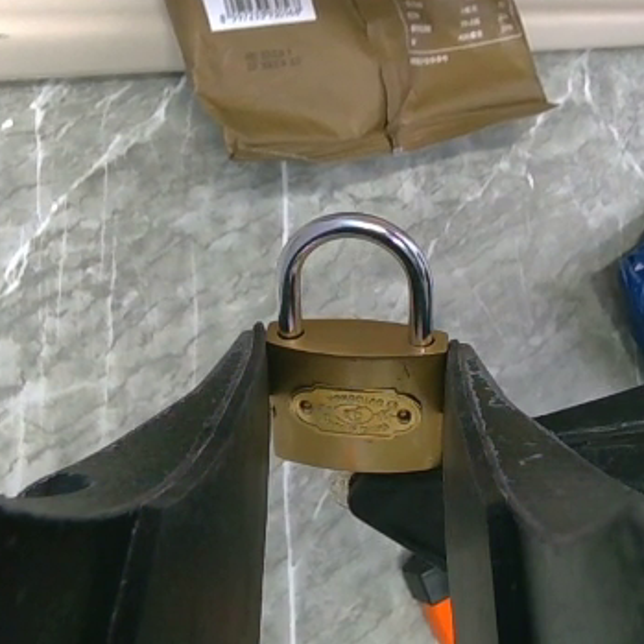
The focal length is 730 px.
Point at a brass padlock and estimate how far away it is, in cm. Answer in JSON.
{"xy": [357, 386], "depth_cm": 14.1}
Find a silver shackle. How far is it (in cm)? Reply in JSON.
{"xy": [345, 226], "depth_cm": 13.4}
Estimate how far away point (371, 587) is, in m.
0.319
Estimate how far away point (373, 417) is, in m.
0.144
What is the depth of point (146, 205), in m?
0.305
